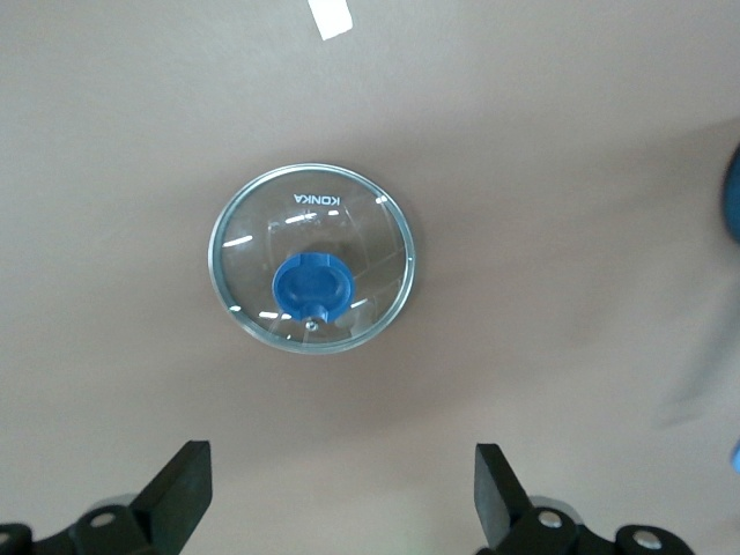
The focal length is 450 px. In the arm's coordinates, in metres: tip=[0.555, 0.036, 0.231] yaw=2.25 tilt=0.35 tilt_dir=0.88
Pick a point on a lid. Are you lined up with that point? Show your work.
Lid: pixel (312, 259)
Spot straight below the gripper: (339, 260)
Error right in the image ~ -0.020 m
Error up in the image ~ 0.004 m
Image right, in the arm's axes = (cos(yaw), sin(yaw)) = (cos(2.25), sin(2.25)) = (-0.628, 0.778)
Image up, in the arm's axes = (-sin(yaw), cos(yaw)) = (-0.778, -0.628)
Move = error right * image right + error up * image up = -0.020 * (-0.628, 0.778) + 0.004 * (-0.778, -0.628) = (0.009, -0.018) m
Goal = tip + move = (0.555, 0.036) + (0.009, -0.018) = (0.564, 0.018) m
Length of the move = sqrt(0.009**2 + (-0.018)**2) = 0.02012 m
Lined up (within 0.02 m)? 0.02012 >= 0.02, so no
